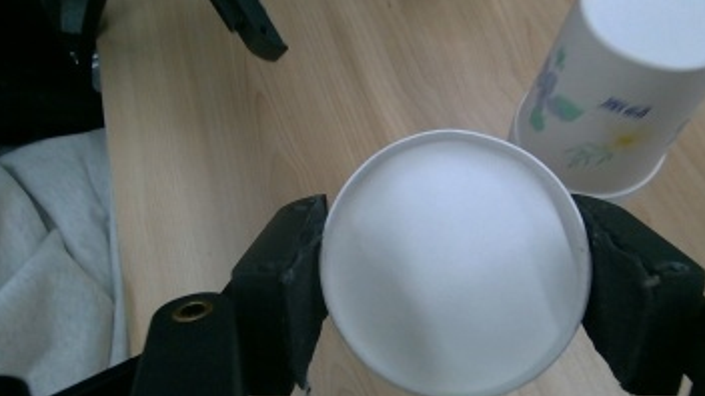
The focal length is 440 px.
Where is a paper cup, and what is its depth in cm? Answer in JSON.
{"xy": [455, 251], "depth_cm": 7.6}
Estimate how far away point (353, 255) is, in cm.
7.6
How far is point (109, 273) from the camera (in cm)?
32.1
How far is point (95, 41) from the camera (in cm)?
38.7
